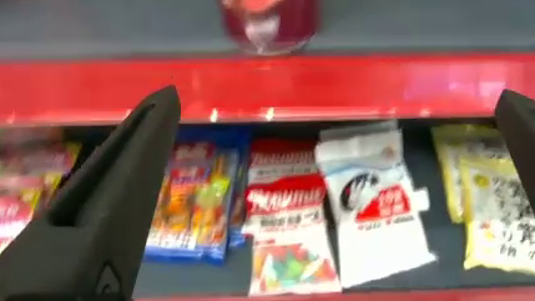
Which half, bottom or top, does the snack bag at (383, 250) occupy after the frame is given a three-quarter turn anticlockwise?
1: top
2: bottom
2
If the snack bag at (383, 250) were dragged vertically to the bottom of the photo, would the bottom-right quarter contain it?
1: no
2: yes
2
